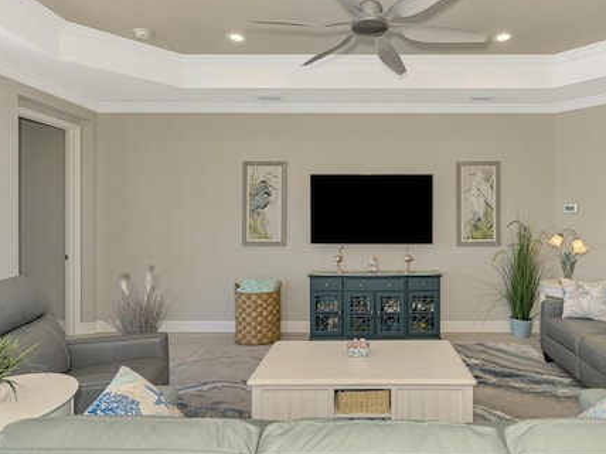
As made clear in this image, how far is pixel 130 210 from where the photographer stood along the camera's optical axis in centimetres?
535

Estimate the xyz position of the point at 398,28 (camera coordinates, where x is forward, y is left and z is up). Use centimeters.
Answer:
(259, -59, 122)

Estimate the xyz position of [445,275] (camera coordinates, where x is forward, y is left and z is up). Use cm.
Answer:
(491, -166, -56)

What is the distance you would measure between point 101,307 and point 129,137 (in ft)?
6.50

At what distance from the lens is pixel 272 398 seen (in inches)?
101

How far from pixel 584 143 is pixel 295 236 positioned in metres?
3.41

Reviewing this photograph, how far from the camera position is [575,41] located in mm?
3616

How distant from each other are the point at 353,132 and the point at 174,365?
3.03 m

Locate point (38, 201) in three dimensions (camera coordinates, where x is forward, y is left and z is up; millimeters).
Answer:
(5255, 2887, 291)

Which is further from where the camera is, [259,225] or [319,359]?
[259,225]

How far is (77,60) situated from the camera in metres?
3.90

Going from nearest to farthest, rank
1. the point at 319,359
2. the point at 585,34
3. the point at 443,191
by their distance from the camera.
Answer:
the point at 319,359 < the point at 585,34 < the point at 443,191

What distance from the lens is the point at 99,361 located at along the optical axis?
295cm

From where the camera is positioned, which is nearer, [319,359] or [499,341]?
[319,359]

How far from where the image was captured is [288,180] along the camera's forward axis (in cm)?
510

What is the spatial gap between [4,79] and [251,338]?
316 cm

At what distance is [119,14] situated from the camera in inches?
141

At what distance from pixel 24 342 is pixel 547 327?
3779mm

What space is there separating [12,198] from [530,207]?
5.11m

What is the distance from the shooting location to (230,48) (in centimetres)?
420

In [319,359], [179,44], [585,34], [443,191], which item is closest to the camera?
[319,359]

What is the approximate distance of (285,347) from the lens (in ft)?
10.5

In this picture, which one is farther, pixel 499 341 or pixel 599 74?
pixel 499 341
